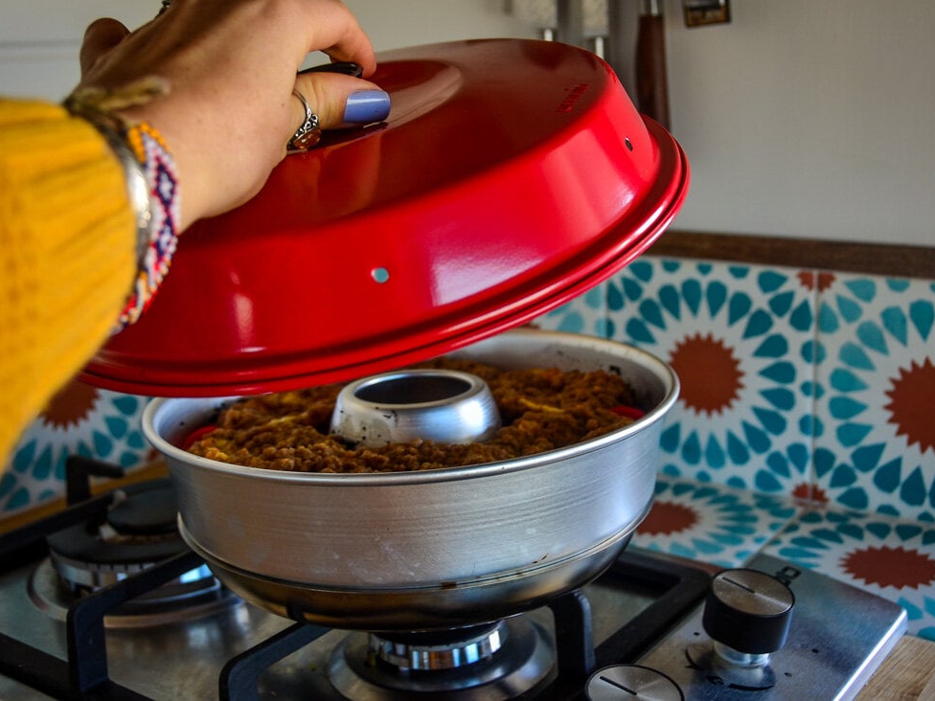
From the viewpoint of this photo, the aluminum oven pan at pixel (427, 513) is 69.5 cm away.
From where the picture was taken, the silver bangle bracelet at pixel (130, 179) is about 56.4 cm away.
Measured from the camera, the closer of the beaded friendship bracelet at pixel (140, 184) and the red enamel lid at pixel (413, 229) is the beaded friendship bracelet.
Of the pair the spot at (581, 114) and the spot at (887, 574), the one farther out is the spot at (887, 574).
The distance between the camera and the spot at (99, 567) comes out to 92.4 cm.
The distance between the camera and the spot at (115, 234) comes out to 54.7 cm.
